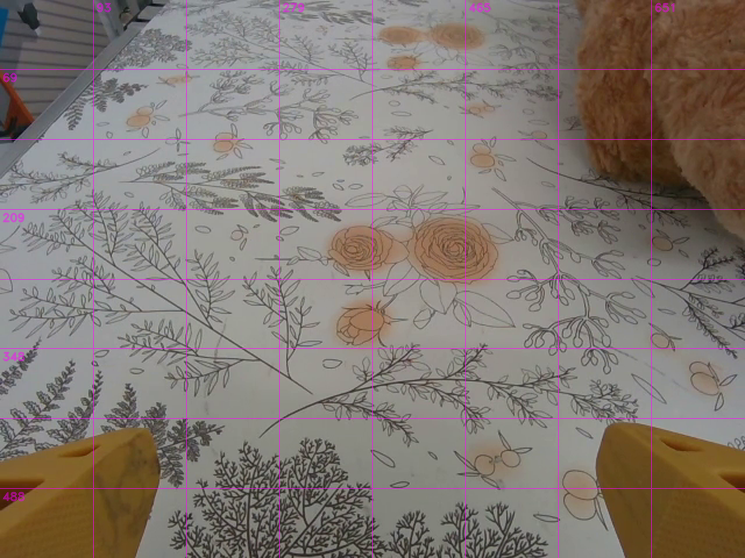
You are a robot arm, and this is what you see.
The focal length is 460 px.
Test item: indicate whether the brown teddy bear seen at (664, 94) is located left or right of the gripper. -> Right
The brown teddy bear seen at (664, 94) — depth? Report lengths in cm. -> 17.6 centimeters
